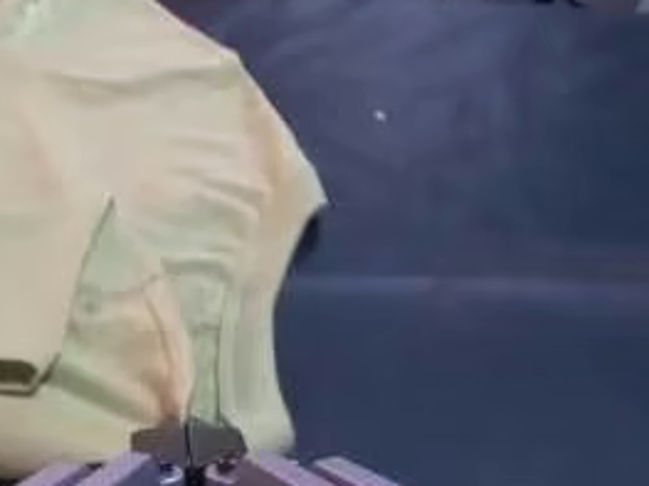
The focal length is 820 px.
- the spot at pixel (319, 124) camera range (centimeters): 42.0
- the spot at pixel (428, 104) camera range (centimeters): 44.9
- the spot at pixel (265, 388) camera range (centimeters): 26.7
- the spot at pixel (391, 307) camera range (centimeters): 31.5
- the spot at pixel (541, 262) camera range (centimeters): 35.0
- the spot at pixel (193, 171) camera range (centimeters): 36.3
